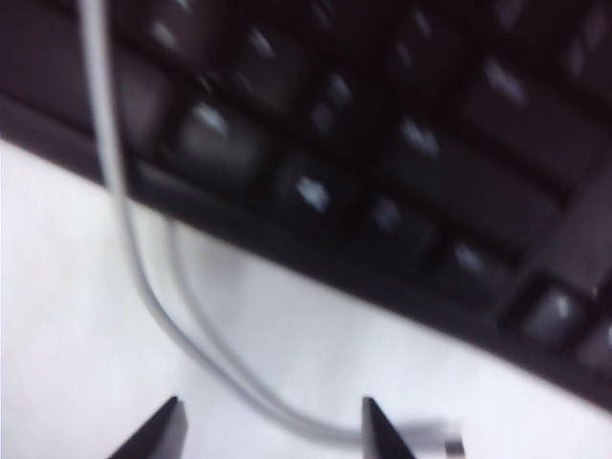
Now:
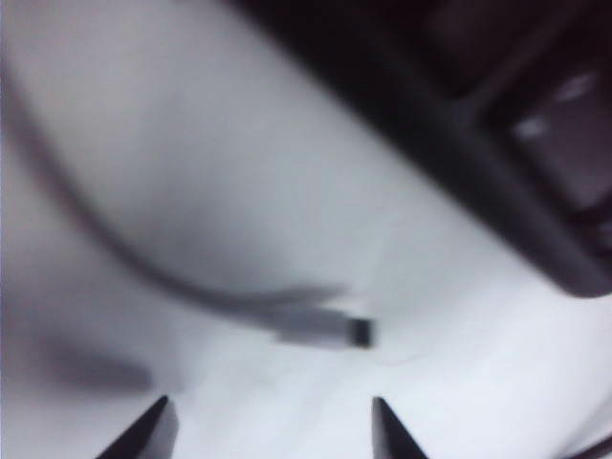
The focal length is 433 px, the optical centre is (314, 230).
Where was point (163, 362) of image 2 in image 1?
out of view
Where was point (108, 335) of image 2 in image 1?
out of view
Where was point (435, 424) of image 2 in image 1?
out of view
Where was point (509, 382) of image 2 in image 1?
out of view
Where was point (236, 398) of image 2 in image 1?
out of view
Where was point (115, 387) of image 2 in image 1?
out of view
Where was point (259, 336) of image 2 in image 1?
out of view
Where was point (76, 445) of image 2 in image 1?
out of view
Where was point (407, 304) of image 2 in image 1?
out of view
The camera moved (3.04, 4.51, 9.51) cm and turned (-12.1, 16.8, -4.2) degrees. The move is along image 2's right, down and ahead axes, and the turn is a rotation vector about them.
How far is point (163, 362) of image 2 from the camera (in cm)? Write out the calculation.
Match in image 1: out of view, so can't triangulate
Estimated depth ≈ 10.2 cm
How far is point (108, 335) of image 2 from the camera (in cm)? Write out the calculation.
Match in image 1: out of view, so can't triangulate
Estimated depth ≈ 9.3 cm
